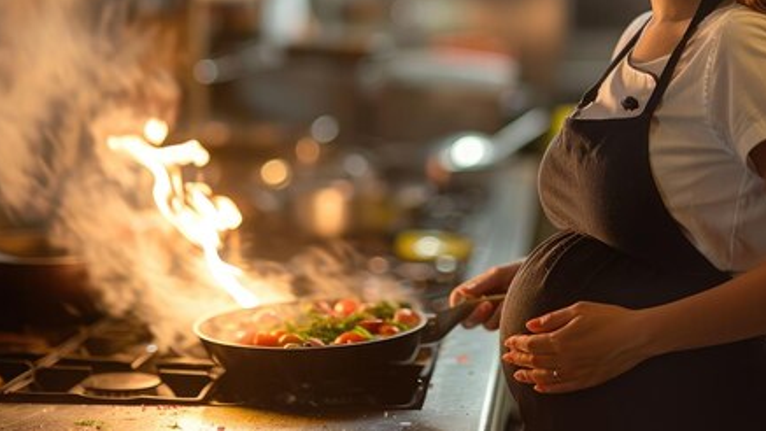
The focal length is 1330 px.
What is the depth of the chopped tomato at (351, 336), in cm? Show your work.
Edges: (332, 343), (369, 336)
True size ≈ 5.2 cm
Apparent size = √((369 - 332)² + (343 - 336)²) = 38 px
Distance = focal length × true size / apparent size = 1330 × 5.2 / 38 = 182.0 cm
